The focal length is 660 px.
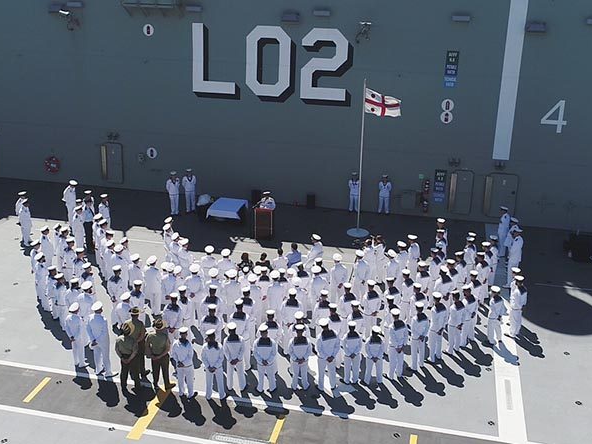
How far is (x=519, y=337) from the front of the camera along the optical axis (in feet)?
45.1

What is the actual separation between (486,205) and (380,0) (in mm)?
7040

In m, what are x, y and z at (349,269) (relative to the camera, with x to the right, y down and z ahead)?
(1.38, 1.22, 17.07)

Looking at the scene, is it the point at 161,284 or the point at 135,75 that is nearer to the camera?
the point at 161,284

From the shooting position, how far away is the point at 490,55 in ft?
63.9

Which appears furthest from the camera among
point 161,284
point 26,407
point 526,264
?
point 526,264

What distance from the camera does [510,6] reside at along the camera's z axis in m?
19.0

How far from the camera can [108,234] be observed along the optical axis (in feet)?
52.6

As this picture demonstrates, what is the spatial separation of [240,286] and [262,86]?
9.33m

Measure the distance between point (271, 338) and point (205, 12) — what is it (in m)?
12.8

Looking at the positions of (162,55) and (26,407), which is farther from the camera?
(162,55)

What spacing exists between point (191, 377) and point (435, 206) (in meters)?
12.0

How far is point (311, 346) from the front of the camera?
12635 millimetres

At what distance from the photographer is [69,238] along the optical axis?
599 inches

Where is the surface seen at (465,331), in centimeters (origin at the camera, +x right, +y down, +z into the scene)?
(335, 217, 1314)

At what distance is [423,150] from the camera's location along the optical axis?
67.7 ft

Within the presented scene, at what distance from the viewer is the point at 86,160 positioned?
23055 millimetres

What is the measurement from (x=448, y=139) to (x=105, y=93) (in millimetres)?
11359

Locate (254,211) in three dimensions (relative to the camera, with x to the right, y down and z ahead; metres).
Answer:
(-1.18, -0.30, 18.84)

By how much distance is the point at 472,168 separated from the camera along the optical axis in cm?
2053

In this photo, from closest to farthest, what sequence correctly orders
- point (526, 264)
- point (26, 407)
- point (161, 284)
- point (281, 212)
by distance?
point (26, 407)
point (161, 284)
point (526, 264)
point (281, 212)

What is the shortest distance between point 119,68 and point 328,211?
8.36 meters

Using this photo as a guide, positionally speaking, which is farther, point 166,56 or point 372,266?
point 166,56
